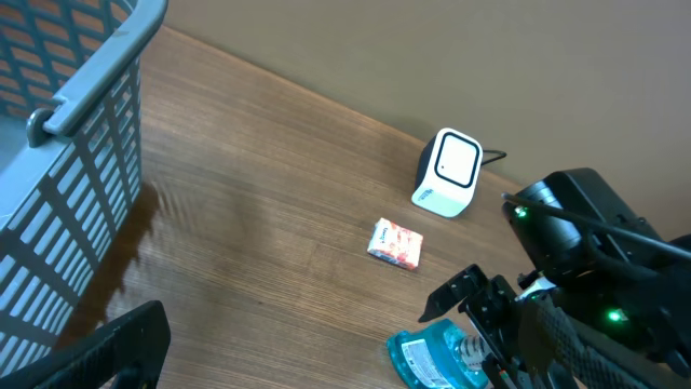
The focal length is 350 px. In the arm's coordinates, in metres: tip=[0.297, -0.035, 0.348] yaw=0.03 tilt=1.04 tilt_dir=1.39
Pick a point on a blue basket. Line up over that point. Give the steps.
Blue basket: pixel (72, 41)
Where the gripper would land: (235, 383)
Gap right in the image ≈ -0.203 m
Gap up in the image ≈ 0.261 m
Image right, in the arm's axes = (cos(yaw), sin(yaw)) = (cos(0.03), sin(0.03)) = (1.000, 0.030)
Image up, in the arm's axes = (-sin(yaw), cos(yaw)) = (-0.030, 1.000)
Move = gap right * image right + gap up * image up = -0.203 * (1.000, 0.030) + 0.261 * (-0.030, 1.000) = (-0.211, 0.255) m
Target = tip + move = (0.297, -0.035) + (-0.211, 0.255) = (0.086, 0.220) m
Length of the move = sqrt((-0.211)^2 + 0.255^2) = 0.331 m
Lined up already (within 0.02 m)? 0.331 >= 0.02, so no
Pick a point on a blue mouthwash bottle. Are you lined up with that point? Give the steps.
Blue mouthwash bottle: pixel (425, 351)
Where the gripper would land: (235, 383)
Gap right in the image ≈ 0.186 m
Gap up in the image ≈ 0.030 m
Image right, in the arm's axes = (cos(yaw), sin(yaw)) = (cos(0.03), sin(0.03)) = (1.000, 0.030)
Image up, in the arm's axes = (-sin(yaw), cos(yaw)) = (-0.030, 1.000)
Move = gap right * image right + gap up * image up = 0.186 * (1.000, 0.030) + 0.030 * (-0.030, 1.000) = (0.185, 0.036) m
Target = tip + move = (0.297, -0.035) + (0.185, 0.036) = (0.482, 0.001) m
Length of the move = sqrt(0.185^2 + 0.036^2) = 0.188 m
Lined up (within 0.02 m)? 0.188 >= 0.02, so no
